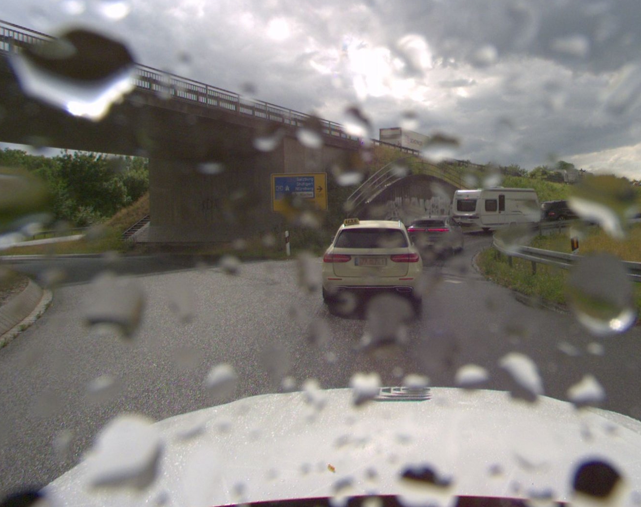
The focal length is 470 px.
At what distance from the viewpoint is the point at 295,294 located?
9.62 m

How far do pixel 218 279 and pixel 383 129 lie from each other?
37.7 m

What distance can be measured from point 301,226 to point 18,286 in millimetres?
16732

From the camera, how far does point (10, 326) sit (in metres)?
7.44

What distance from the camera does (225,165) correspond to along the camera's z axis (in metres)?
30.1

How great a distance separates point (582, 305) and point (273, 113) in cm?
2238

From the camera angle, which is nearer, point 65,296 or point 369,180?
point 65,296

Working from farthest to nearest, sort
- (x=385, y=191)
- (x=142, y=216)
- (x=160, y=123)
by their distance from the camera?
(x=142, y=216), (x=385, y=191), (x=160, y=123)

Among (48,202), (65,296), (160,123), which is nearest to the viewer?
(65,296)

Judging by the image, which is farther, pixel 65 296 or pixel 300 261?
pixel 300 261

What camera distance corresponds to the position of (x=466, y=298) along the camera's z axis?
863cm

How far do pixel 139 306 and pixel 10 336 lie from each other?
2207 mm

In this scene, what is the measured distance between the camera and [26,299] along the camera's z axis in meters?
9.21

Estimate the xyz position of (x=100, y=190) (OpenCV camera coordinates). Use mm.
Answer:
(-32780, -9795, 76821)

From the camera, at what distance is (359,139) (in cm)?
3469

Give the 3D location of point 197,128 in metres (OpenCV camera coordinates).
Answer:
(-5.70, -5.94, 23.18)

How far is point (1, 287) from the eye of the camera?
993 cm

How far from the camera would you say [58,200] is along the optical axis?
71.3 metres

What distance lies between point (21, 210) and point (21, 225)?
429 centimetres

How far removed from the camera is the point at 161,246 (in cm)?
3044

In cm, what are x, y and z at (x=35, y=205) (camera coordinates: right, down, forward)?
(-3586, -642, 6630)

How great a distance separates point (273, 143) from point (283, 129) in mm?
1303
